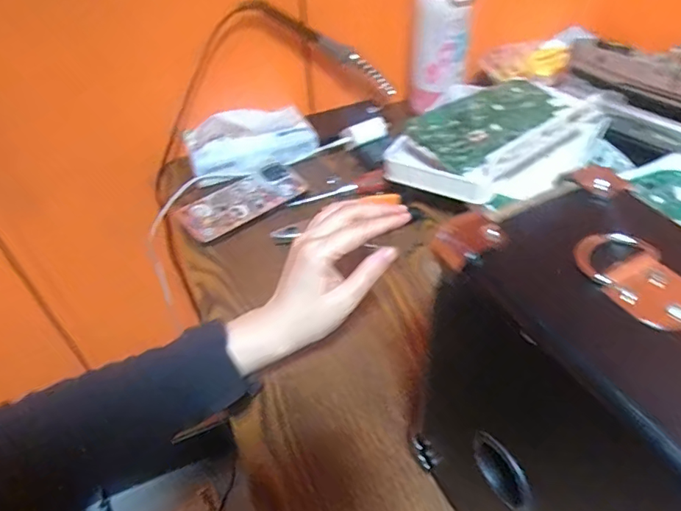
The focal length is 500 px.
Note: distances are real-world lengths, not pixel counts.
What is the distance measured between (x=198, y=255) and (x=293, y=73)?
317mm

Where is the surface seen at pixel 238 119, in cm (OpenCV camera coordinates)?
(-12.0, -15.9, 58.7)

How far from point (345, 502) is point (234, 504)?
0.76m

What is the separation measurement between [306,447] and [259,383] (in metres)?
0.06

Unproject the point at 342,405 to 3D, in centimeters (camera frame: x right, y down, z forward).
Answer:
(0.1, 11.8, 39.5)

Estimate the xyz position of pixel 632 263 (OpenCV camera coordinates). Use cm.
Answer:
(11.3, 0.3, 19.3)

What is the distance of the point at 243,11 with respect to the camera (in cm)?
53.9

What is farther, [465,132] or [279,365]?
[465,132]

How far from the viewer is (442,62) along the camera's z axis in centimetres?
61.8

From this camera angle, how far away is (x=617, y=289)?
0.614 ft

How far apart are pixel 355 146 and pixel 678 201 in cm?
34.9

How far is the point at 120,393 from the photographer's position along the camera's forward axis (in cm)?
35.5

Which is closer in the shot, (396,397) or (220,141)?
(396,397)

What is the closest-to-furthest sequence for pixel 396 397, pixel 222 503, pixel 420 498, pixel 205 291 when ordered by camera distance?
pixel 420 498 < pixel 396 397 < pixel 205 291 < pixel 222 503

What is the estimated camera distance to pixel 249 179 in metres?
0.60

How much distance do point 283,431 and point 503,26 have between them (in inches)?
25.36

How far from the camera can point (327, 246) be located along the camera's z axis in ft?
1.16

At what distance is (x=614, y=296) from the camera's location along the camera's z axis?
18.7cm

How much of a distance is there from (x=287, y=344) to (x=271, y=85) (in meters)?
0.45

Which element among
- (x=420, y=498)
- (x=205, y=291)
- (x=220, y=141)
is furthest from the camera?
(x=220, y=141)

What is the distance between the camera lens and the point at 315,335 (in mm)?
363

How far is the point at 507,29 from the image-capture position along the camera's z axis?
0.73m
